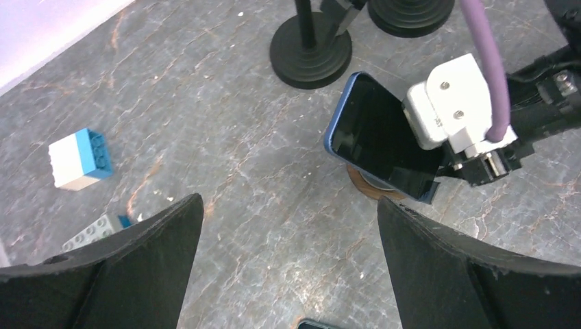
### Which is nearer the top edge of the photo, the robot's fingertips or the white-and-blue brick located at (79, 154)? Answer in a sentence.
The white-and-blue brick located at (79, 154) is closer to the top edge than the robot's fingertips.

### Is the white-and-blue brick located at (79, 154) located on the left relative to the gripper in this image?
yes

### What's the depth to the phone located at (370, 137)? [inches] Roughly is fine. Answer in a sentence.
The distance between the lens and the phone located at (370, 137) is 9 inches.

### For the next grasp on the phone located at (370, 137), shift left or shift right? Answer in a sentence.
Compared with the jaws, the phone located at (370, 137) is off to the right.

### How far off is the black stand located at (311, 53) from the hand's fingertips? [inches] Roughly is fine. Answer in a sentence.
From the end effector fingertips to the black stand located at (311, 53) it is 11 inches.

